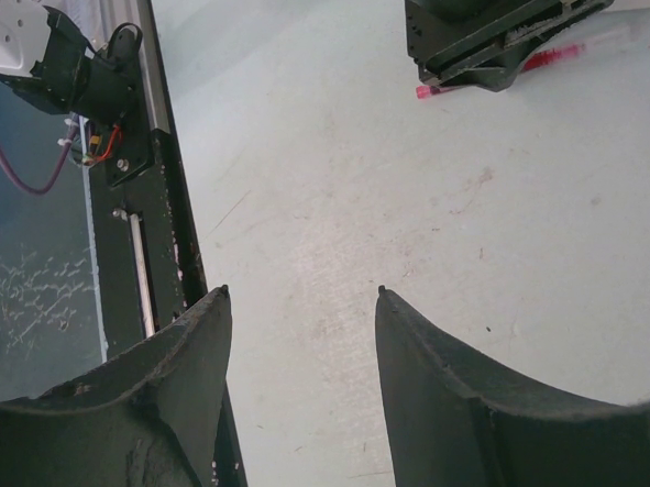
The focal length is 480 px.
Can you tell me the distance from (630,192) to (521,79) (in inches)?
4.27

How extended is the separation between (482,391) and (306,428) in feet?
1.081

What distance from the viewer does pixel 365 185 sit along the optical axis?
389mm

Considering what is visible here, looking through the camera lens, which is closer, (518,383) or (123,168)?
(518,383)

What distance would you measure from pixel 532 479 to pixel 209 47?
21.21 inches

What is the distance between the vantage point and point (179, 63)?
1.743 feet

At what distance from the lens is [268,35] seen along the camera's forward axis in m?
0.471

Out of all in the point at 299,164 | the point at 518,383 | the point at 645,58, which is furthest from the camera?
the point at 299,164

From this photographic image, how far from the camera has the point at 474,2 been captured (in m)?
0.235

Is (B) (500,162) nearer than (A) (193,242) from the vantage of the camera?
Yes

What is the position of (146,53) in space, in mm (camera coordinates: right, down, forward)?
(-213, -226, 554)

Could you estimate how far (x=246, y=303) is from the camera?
1.395 feet

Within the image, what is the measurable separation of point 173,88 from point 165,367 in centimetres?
50.8

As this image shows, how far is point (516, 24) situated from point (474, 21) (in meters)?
0.022

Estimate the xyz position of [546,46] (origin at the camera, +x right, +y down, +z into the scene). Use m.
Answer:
(0.156, -0.140, 0.340)

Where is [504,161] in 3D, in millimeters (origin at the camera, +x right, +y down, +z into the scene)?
(126, -58, 340)

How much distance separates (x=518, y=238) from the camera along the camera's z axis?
326mm

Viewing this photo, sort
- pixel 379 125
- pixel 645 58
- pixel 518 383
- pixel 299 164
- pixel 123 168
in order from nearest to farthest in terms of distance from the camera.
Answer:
pixel 518 383 < pixel 645 58 < pixel 379 125 < pixel 299 164 < pixel 123 168

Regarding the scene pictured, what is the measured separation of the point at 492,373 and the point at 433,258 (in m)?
0.272

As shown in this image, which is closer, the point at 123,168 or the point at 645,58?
the point at 645,58

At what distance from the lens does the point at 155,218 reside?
0.500 m

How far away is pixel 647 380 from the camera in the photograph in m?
0.279

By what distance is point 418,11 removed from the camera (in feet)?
0.899
